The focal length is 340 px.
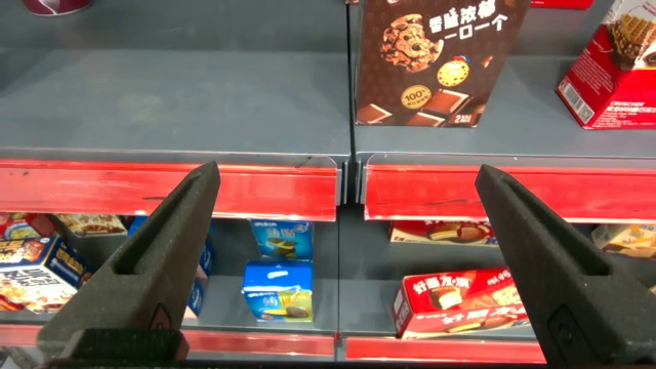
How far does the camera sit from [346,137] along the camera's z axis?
0.778ft

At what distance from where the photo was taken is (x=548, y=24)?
0.336 m

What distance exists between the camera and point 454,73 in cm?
20.8

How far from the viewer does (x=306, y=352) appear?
522 millimetres

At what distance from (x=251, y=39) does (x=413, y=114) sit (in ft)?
0.605

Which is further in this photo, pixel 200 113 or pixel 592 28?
pixel 592 28

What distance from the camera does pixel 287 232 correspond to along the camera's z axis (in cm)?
50.6

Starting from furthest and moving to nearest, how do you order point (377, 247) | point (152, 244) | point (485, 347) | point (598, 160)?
1. point (377, 247)
2. point (485, 347)
3. point (598, 160)
4. point (152, 244)

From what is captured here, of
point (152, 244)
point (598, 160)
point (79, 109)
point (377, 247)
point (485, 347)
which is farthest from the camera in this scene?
point (377, 247)

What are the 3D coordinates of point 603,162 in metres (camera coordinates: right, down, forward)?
(0.183, -0.014, 0.221)

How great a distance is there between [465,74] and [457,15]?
0.039 m

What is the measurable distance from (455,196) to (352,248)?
392 millimetres

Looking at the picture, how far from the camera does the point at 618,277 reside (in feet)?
0.249

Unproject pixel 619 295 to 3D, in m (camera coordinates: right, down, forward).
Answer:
(0.063, 0.024, 0.072)

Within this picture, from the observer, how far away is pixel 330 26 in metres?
0.343

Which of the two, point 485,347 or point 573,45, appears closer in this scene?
point 573,45

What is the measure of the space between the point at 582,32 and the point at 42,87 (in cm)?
49.4

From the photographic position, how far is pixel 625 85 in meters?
0.213

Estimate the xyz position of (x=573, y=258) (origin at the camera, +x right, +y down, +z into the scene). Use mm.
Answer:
(62, 19, 83)

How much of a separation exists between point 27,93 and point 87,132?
0.282ft

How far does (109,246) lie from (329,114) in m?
0.505

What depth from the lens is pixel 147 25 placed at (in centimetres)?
34.5

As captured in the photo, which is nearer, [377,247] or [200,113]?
[200,113]
